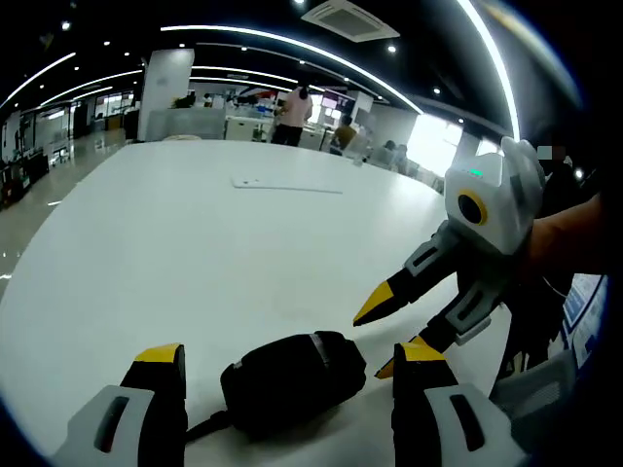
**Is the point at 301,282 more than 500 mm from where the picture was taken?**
No

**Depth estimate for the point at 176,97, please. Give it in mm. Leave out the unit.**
3404

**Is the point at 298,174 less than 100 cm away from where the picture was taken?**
Yes

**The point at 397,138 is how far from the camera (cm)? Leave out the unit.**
523.7

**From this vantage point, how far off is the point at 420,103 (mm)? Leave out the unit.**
4122

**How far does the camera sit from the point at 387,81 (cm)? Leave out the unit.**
370.6

